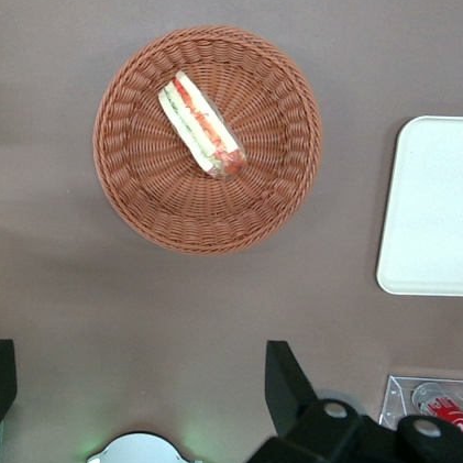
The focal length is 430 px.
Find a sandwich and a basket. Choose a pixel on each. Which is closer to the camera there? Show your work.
Sandwich: at (200, 127), depth ≈ 49.7 cm
Basket: at (140, 188), depth ≈ 61.0 cm
Compare the depths: 49.7 < 61.0
Closer: sandwich
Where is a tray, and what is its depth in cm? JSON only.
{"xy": [459, 210], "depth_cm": 61.8}
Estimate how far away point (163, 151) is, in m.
0.597
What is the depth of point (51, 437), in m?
0.731
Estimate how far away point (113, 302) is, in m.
0.666
